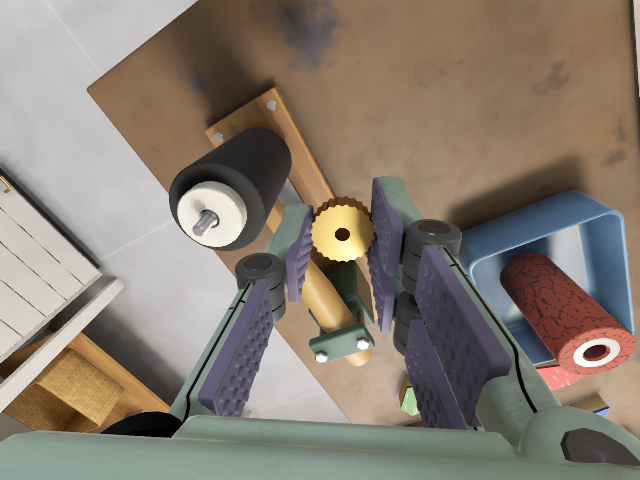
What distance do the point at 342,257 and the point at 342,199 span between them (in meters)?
0.026

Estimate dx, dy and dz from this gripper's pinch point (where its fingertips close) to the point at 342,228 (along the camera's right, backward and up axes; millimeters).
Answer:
(2, -17, 6)

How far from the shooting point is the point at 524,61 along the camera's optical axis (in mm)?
230

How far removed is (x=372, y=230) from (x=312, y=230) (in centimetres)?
2.6

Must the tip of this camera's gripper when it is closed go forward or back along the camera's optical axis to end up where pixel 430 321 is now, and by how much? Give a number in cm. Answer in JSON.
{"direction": "back", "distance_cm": 5.5}

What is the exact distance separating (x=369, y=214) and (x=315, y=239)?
0.086 feet

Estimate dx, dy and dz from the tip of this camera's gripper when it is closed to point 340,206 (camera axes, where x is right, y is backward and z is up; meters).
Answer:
(-0.001, 0.002, 0.014)

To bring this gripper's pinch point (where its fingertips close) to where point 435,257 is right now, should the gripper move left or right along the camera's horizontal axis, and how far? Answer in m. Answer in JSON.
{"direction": "right", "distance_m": 0.019}

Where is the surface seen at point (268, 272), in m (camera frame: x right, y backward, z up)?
(-0.015, -0.093, -0.010)

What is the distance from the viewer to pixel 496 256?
307 mm

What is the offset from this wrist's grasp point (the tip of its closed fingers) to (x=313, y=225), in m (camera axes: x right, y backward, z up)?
(-0.012, -0.004, 0.007)

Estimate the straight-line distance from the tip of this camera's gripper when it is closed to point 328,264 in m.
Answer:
0.183

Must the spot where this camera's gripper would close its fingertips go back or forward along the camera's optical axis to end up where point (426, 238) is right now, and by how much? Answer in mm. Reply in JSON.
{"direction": "back", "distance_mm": 47}

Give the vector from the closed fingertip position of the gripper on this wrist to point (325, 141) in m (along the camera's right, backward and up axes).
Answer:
(-0.004, -0.137, 0.085)

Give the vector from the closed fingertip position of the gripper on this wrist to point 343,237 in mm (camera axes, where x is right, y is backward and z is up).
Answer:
(2, -9, 2)

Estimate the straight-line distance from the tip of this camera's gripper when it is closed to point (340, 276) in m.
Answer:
0.163

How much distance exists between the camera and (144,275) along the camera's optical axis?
142.4cm

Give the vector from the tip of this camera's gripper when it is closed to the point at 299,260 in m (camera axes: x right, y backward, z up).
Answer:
(-0.016, 0.026, -0.006)

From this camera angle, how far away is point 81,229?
1.323 metres

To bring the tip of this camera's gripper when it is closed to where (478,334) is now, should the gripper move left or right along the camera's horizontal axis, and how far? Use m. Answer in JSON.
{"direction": "right", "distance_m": 0.019}
